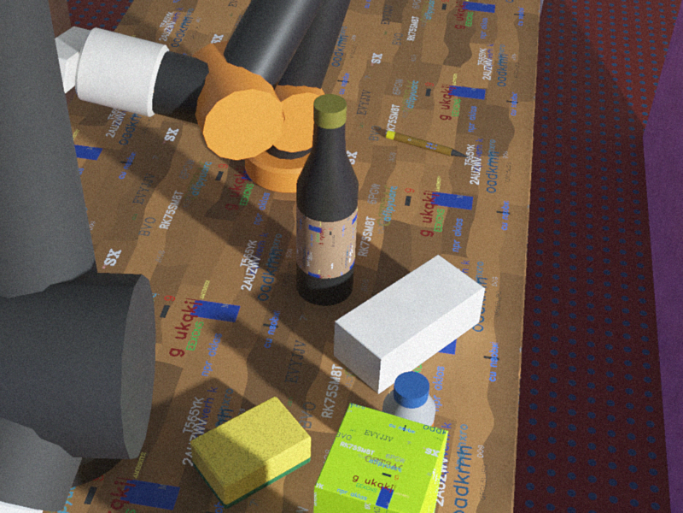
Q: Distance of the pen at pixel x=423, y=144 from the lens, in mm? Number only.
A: 1260
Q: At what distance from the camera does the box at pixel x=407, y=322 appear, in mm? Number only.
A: 986
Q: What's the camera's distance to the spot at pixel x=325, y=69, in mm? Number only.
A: 1130
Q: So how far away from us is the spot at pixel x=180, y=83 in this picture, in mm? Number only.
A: 957
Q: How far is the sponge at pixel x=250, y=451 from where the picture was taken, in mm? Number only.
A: 891
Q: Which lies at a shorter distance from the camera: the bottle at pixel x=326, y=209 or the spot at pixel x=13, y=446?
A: spot at pixel x=13, y=446
